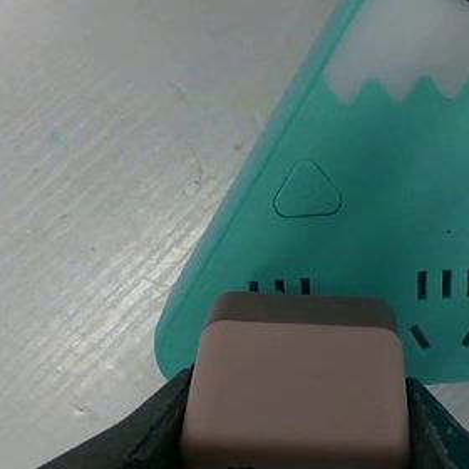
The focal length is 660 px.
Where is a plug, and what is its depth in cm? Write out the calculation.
Position in the image: (295, 424)
Edges: (187, 409), (408, 416)
Apparent span = √((408 - 187)² + (416 - 409)²) = 221 px
True span ≈ 3.8 cm
Depth = focal length × true span / apparent span = 660 × 3.8 / 221 = 11.3 cm
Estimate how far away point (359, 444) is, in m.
0.11
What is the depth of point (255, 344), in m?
0.12
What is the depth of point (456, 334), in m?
0.17
